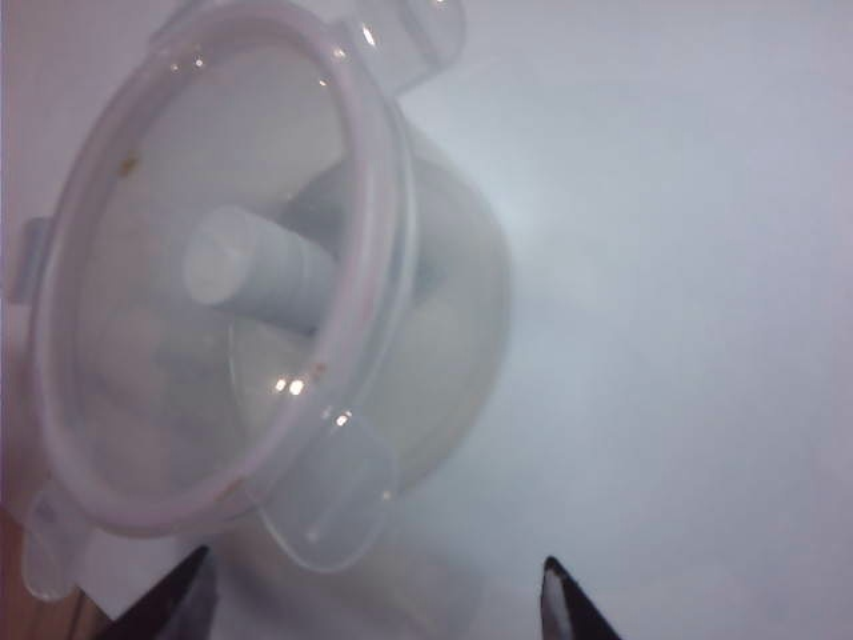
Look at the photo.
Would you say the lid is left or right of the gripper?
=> Left.
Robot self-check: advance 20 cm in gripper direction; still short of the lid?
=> No.
